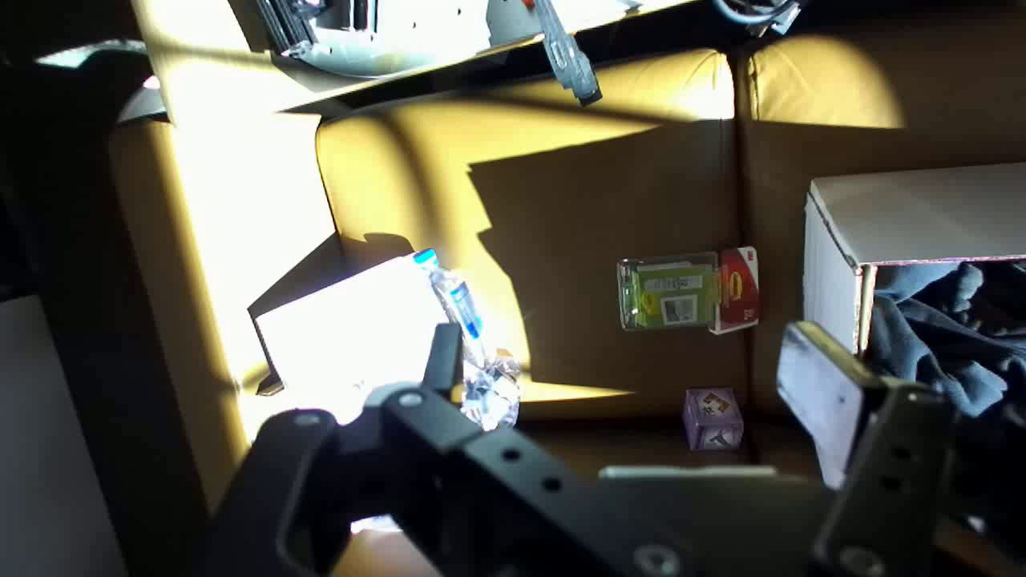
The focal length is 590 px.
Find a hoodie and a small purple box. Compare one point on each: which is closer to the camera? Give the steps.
Hoodie: at (937, 336), depth: about 51.3 cm
Small purple box: at (713, 419), depth: about 79.6 cm
Compare the depths: 51.3 < 79.6
Closer to the camera: hoodie
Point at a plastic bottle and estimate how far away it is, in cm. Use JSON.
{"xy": [461, 304], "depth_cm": 80.6}
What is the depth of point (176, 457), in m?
1.680
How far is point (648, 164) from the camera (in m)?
0.740
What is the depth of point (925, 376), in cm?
46.4
